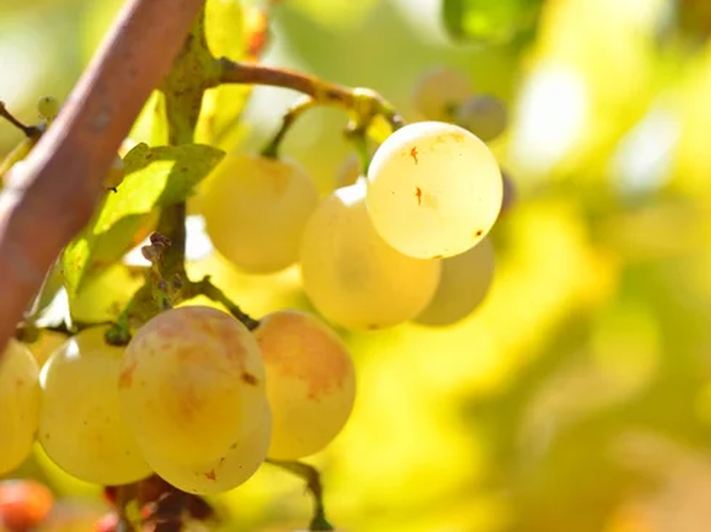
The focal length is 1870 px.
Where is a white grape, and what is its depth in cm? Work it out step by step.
Pixel: (359, 266)
Edges: (313, 212), (407, 319)
Size in pixels = √((407 - 313)² + (319 - 212)²) = 142 px
Physical size ≈ 1.5 cm
Depth = focal length × physical size / size in pixels = 1870 × 1.5 / 142 = 19.8 cm
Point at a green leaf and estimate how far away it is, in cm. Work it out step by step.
Pixel: (135, 205)
Edges: (64, 279), (197, 144)
Size in pixels = √((197 - 64)² + (279 - 144)²) = 190 px
Physical size ≈ 1.9 cm
Depth = focal length × physical size / size in pixels = 1870 × 1.9 / 190 = 18.7 cm
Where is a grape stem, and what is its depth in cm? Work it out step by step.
Pixel: (313, 90)
Edges: (218, 64), (404, 121)
Size in pixels = √((404 - 218)² + (121 - 64)²) = 195 px
Physical size ≈ 2.1 cm
Depth = focal length × physical size / size in pixels = 1870 × 2.1 / 195 = 20.1 cm
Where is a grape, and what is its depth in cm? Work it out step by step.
Pixel: (87, 412)
Edges: (71, 337), (103, 484)
Size in pixels = √((103 - 71)² + (484 - 337)²) = 150 px
Physical size ≈ 1.6 cm
Depth = focal length × physical size / size in pixels = 1870 × 1.6 / 150 = 19.9 cm
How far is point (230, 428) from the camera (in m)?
0.181
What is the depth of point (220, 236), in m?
0.213
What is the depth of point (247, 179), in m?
0.211
